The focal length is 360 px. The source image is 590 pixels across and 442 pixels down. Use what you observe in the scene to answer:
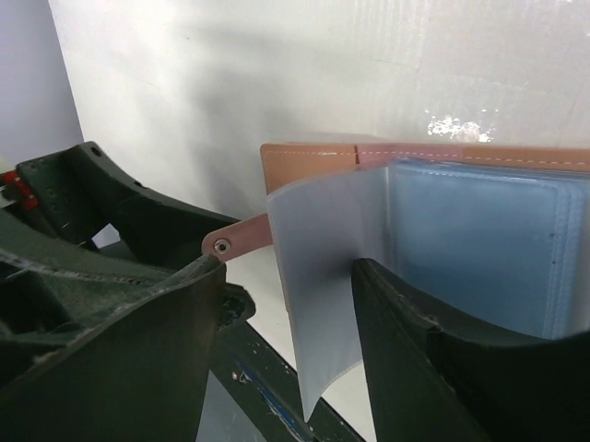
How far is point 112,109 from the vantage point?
15.50 inches

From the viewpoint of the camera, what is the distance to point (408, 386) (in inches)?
3.15

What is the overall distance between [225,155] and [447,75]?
155mm

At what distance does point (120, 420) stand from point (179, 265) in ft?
0.54

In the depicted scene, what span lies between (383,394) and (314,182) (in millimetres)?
71

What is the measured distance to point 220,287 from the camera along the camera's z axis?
0.14 meters

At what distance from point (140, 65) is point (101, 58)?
10.3cm

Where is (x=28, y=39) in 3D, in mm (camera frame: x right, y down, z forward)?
(-369, -250, 500)

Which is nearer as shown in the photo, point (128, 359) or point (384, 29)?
point (128, 359)

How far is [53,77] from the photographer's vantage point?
21.21 inches

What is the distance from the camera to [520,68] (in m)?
0.10

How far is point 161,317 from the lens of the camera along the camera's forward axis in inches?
3.28

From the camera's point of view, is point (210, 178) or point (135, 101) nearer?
point (210, 178)

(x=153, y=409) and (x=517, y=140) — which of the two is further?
(x=517, y=140)

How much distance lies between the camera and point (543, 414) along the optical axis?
43mm

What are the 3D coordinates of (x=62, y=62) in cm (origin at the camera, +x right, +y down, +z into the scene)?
(-34.4, -23.3, 53.4)

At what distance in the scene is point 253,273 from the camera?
26.3 cm
